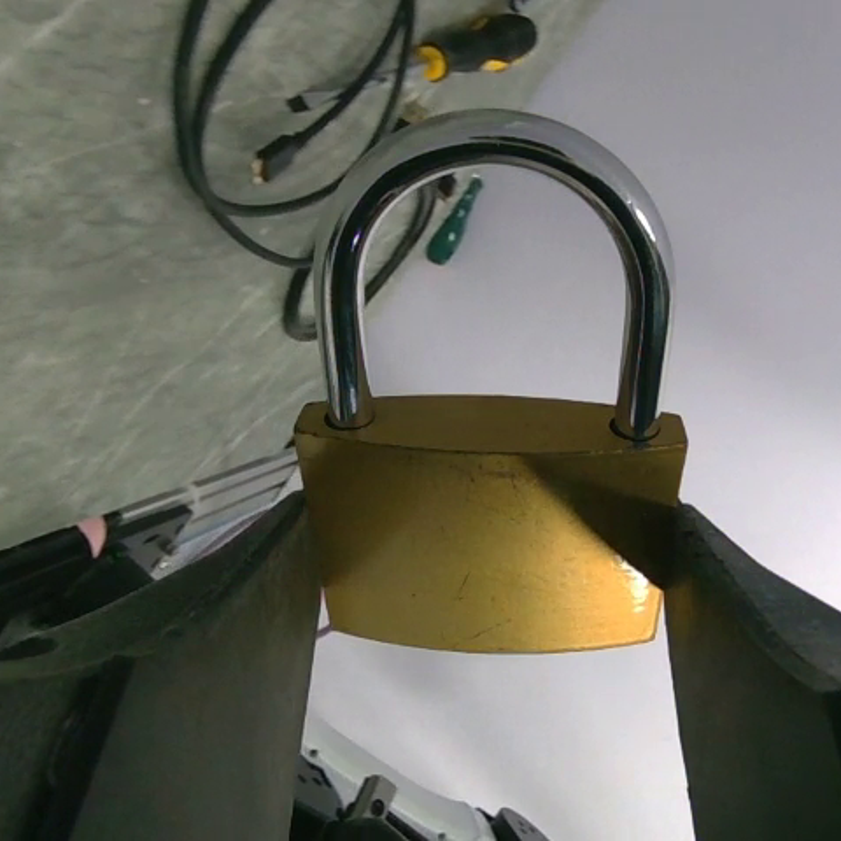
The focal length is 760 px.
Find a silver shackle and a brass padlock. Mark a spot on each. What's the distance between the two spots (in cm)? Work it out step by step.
Silver shackle: at (466, 139), depth ≈ 11.1 cm
Brass padlock: at (491, 500), depth ≈ 13.0 cm
Offset in the image plane ≈ 5.5 cm
Depth offset = 13.0 - 11.1 = 1.9 cm
Distance = sqrt(offset in the image plane^2 + depth offset^2) = sqrt(5.5^2 + 1.9^2) = 5.8 cm
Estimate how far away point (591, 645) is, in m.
0.148
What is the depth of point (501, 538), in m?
0.134
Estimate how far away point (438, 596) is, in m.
0.141
